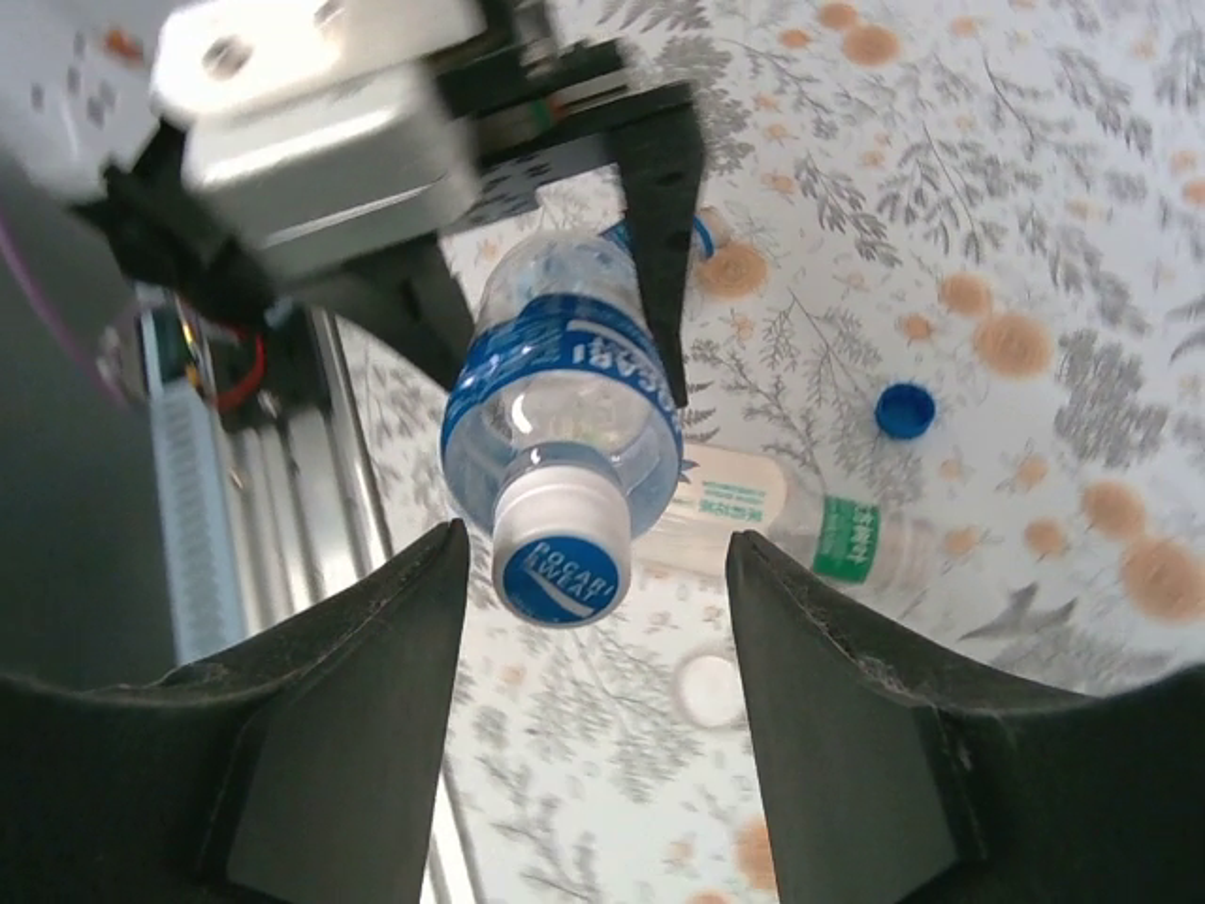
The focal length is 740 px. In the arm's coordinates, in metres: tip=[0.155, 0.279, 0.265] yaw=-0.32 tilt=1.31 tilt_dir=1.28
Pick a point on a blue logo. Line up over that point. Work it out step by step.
Blue logo: pixel (560, 560)
Going straight down, the gripper lands at: (599, 547)
Error right in the image ≈ -0.008 m
Error up in the image ≈ -0.003 m
Image right, in the arm's axes = (cos(yaw), sin(yaw)) = (cos(-0.32), sin(-0.32)) = (0.949, -0.315)
Image up, in the arm's axes = (-sin(yaw), cos(yaw)) = (0.315, 0.949)
Move = error right * image right + error up * image up = -0.008 * (0.949, -0.315) + (-0.003) * (0.315, 0.949) = (-0.009, 0.000) m
Goal = tip + move = (0.155, 0.279) + (-0.009, 0.000) = (0.146, 0.279) m
Length of the move = sqrt((-0.009)^2 + 0.000^2) = 0.009 m
Lined up before the move (within 0.02 m)? 0.009 < 0.02, so yes
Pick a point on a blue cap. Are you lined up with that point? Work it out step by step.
Blue cap: pixel (906, 409)
Going straight down, the gripper lands at: (599, 547)
Error right in the image ≈ 0.139 m
Error up in the image ≈ 0.152 m
Image right, in the arm's axes = (cos(yaw), sin(yaw)) = (cos(-0.32), sin(-0.32)) = (0.949, -0.315)
Image up, in the arm's axes = (-sin(yaw), cos(yaw)) = (0.315, 0.949)
Move = error right * image right + error up * image up = 0.139 * (0.949, -0.315) + 0.152 * (0.315, 0.949) = (0.180, 0.100) m
Goal = tip + move = (0.155, 0.279) + (0.180, 0.100) = (0.335, 0.379) m
Length of the move = sqrt(0.180^2 + 0.100^2) = 0.206 m
Lined up (within 0.02 m)? 0.206 >= 0.02, so no
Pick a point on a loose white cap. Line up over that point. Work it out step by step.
Loose white cap: pixel (712, 690)
Going straight down, the gripper lands at: (599, 547)
Error right in the image ≈ 0.022 m
Error up in the image ≈ 0.003 m
Image right, in the arm's axes = (cos(yaw), sin(yaw)) = (cos(-0.32), sin(-0.32)) = (0.949, -0.315)
Image up, in the arm's axes = (-sin(yaw), cos(yaw)) = (0.315, 0.949)
Move = error right * image right + error up * image up = 0.022 * (0.949, -0.315) + 0.003 * (0.315, 0.949) = (0.022, -0.004) m
Goal = tip + move = (0.155, 0.279) + (0.022, -0.004) = (0.177, 0.275) m
Length of the move = sqrt(0.022^2 + (-0.004)^2) = 0.022 m
Lined up before the move (within 0.02 m)? 0.022 >= 0.02, so no
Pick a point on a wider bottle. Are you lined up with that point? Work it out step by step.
Wider bottle: pixel (754, 509)
Going straight down, the gripper lands at: (599, 547)
Error right in the image ≈ 0.046 m
Error up in the image ≈ 0.077 m
Image right, in the arm's axes = (cos(yaw), sin(yaw)) = (cos(-0.32), sin(-0.32)) = (0.949, -0.315)
Image up, in the arm's axes = (-sin(yaw), cos(yaw)) = (0.315, 0.949)
Move = error right * image right + error up * image up = 0.046 * (0.949, -0.315) + 0.077 * (0.315, 0.949) = (0.068, 0.059) m
Goal = tip + move = (0.155, 0.279) + (0.068, 0.059) = (0.223, 0.338) m
Length of the move = sqrt(0.068^2 + 0.059^2) = 0.090 m
Lined up (within 0.02 m)? 0.090 >= 0.02, so no
